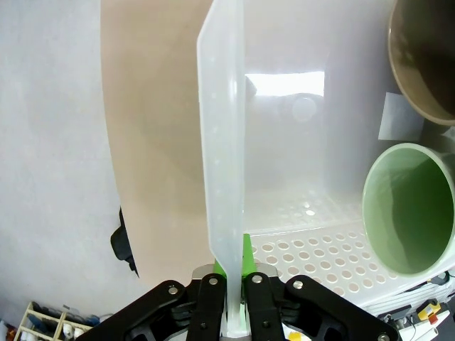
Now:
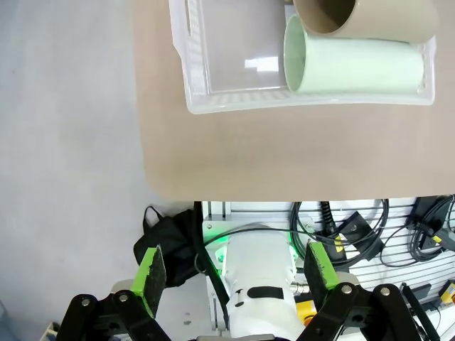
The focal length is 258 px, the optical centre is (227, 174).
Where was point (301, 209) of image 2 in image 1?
hidden
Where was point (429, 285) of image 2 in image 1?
[410, 306]
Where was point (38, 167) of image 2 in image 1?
[7, 154]
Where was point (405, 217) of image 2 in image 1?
hidden
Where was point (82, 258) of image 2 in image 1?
[58, 245]
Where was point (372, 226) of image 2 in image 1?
hidden
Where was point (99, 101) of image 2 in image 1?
[69, 85]
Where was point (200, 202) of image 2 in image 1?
hidden
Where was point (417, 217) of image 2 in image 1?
hidden
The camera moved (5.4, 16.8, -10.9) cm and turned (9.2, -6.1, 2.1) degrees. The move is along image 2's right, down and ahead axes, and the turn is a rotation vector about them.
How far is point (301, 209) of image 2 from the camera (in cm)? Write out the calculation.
Same point in image 1: hidden, so can't triangulate
Estimated depth ≈ 52.1 cm
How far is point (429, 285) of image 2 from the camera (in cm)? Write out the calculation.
Same point in image 1: (410, 306)
Lens distortion: too large to triangulate
Estimated depth ≈ 62.4 cm
